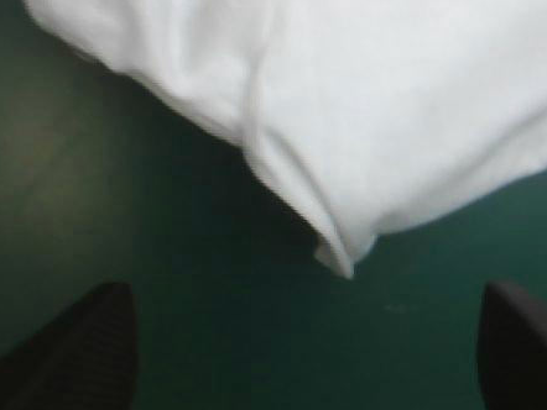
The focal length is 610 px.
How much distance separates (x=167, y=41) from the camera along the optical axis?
14.1 cm

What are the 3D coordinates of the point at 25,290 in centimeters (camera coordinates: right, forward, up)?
(-7.5, 19.4, -2.6)

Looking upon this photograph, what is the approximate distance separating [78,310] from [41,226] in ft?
0.299

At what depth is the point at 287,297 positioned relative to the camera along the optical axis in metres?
0.192

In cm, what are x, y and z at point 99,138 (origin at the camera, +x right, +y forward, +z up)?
(-5.0, 18.0, 1.9)

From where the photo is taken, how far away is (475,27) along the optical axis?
5.82 inches

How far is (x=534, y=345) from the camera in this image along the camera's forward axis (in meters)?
0.094

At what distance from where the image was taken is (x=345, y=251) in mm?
153

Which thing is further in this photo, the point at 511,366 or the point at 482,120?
the point at 482,120

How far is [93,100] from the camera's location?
17.6cm

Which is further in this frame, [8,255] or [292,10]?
[8,255]

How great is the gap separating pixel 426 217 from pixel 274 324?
61 mm

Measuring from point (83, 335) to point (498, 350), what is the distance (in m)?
0.070

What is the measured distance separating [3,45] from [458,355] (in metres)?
0.163

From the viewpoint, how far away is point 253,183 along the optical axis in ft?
0.596

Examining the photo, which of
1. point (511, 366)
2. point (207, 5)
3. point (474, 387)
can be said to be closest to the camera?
point (511, 366)

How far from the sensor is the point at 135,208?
186 millimetres

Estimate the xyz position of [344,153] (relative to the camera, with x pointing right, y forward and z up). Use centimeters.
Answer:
(1.7, 14.2, 1.2)

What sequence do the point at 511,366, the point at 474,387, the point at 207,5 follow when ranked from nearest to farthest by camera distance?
the point at 511,366
the point at 207,5
the point at 474,387

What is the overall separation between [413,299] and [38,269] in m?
0.115

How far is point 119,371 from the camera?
11.4 centimetres

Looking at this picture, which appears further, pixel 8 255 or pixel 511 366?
pixel 8 255
